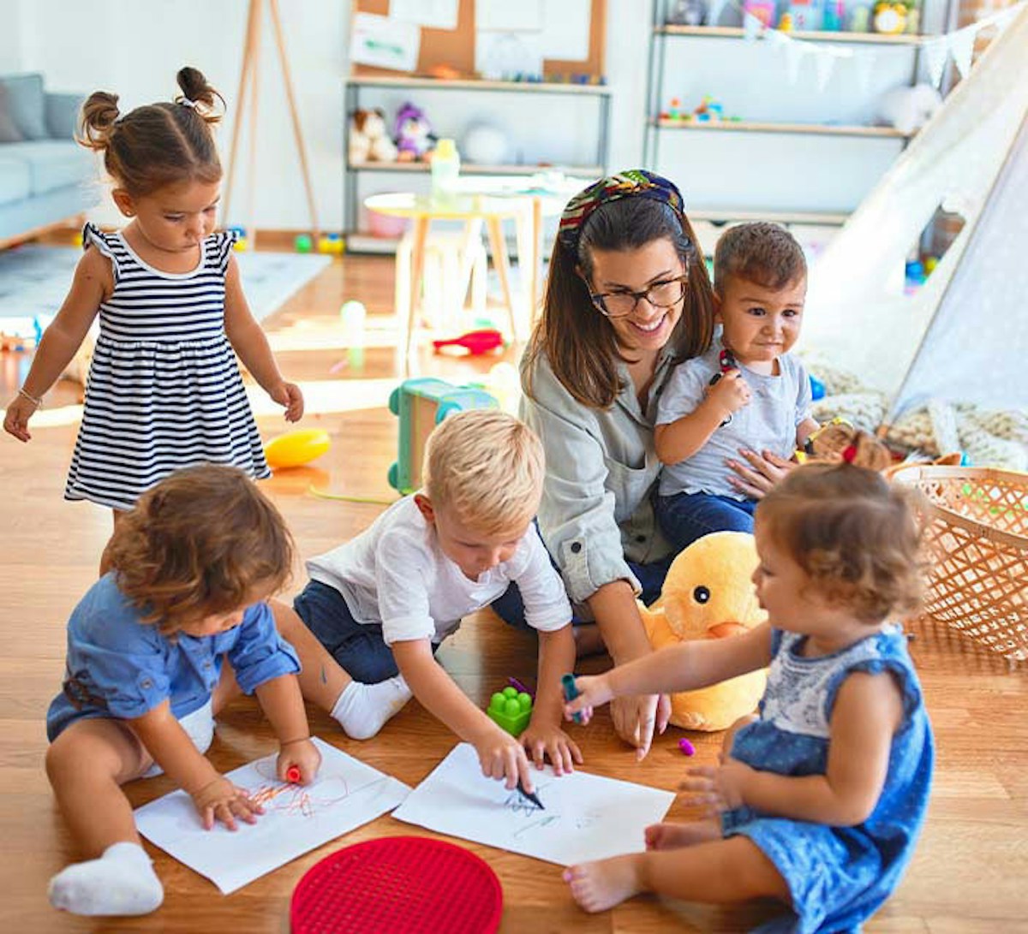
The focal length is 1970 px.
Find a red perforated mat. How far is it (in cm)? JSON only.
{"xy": [397, 889], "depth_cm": 240.4}
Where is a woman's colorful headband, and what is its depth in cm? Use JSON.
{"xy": [612, 194], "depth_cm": 286.3}
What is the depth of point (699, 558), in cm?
280.8
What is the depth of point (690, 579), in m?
2.799
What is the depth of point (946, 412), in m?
3.990
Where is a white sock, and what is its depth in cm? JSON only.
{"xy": [109, 883], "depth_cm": 230.9}
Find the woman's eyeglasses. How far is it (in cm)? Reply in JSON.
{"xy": [651, 295], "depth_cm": 282.9}
